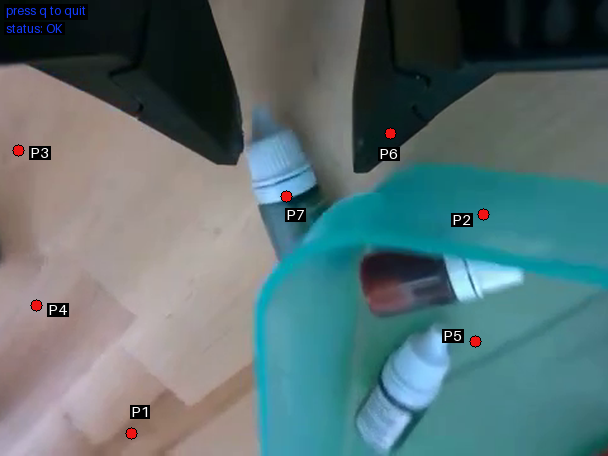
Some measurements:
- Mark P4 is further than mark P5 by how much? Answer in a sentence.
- The difference in camera distance, mark P4 minus mark P5, is 6.2 centimeters.
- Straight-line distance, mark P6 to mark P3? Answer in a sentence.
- The distance from mark P6 to mark P3 is 14.2 centimeters.
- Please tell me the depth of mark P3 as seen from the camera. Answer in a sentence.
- The image puts mark P3 at a depth of 15.4 centimeters.
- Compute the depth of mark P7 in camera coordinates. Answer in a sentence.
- The depth of mark P7 is 11.3 centimeters.
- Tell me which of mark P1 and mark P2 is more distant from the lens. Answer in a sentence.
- Between mark P1 and mark P2, the one lying at greater depth is mark P1.
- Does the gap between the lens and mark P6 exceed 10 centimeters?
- no
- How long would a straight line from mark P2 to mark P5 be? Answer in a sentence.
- Mark P2 and mark P5 are 6.7 centimeters apart.
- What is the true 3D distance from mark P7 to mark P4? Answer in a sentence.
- As the crow flies, mark P7 to mark P4 is 14.5 centimeters.
